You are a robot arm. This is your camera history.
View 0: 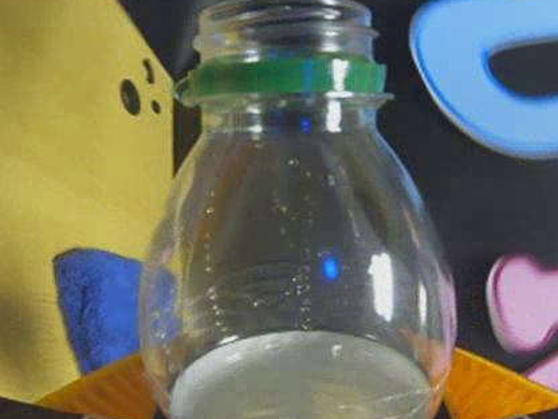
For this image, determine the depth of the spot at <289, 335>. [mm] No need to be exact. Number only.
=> 78
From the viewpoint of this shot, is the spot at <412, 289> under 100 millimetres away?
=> Yep.
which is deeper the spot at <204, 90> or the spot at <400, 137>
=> spot at <400, 137>
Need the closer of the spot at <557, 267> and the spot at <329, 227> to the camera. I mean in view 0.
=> spot at <329, 227>
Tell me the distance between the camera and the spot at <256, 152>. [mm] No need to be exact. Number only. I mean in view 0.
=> 78
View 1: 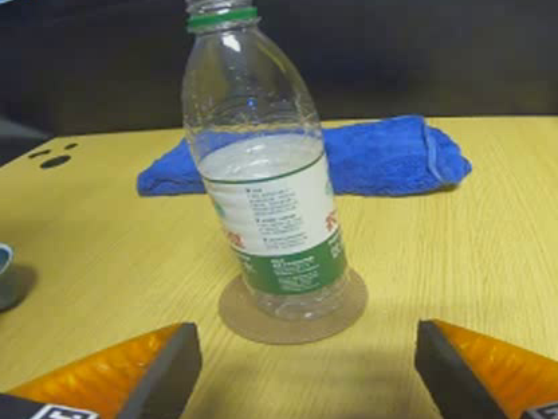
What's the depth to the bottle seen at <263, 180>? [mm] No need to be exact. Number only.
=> 200
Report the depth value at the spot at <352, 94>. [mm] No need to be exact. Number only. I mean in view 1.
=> 552
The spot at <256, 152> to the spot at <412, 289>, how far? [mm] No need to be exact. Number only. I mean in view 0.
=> 42
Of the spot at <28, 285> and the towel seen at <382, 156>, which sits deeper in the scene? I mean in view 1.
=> towel seen at <382, 156>
